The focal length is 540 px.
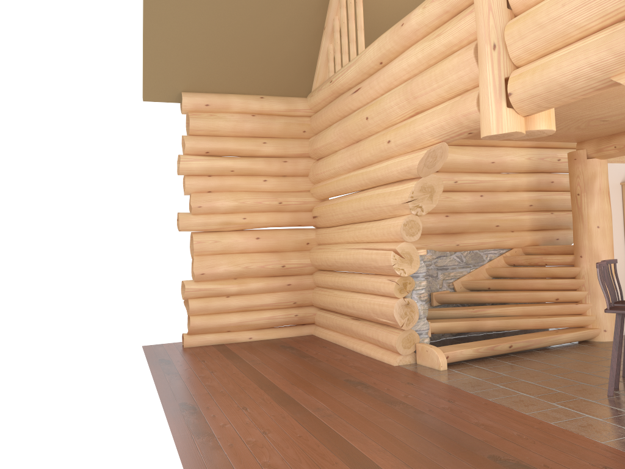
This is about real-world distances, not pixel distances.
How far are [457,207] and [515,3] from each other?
4.33m

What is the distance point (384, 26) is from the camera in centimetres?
970

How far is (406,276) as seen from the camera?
722cm

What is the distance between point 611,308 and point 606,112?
2.39 m

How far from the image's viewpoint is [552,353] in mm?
7460

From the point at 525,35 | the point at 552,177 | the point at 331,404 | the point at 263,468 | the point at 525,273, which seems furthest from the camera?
the point at 552,177

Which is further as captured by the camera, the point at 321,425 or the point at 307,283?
the point at 307,283

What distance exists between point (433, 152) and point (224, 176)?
436 cm

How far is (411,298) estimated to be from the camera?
7164 mm

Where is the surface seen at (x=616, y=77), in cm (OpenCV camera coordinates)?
(226, -116, 402)

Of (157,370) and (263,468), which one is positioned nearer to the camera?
(263,468)

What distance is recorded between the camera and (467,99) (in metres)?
5.56

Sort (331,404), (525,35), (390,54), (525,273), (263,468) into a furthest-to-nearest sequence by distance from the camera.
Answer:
1. (525,273)
2. (390,54)
3. (331,404)
4. (525,35)
5. (263,468)

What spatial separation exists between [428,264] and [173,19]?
563 centimetres

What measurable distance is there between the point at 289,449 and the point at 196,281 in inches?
211

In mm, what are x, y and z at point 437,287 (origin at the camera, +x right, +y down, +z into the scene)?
(2043, 874, 8859)

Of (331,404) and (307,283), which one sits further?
(307,283)

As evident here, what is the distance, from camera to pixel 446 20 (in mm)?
6132

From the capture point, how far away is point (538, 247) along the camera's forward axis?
9.17 m

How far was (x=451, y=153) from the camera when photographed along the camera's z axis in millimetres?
8883

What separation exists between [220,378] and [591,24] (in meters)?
5.49

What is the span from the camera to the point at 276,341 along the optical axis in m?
9.40

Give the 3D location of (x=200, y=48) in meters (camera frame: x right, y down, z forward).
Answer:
(-1.86, -3.08, 8.97)
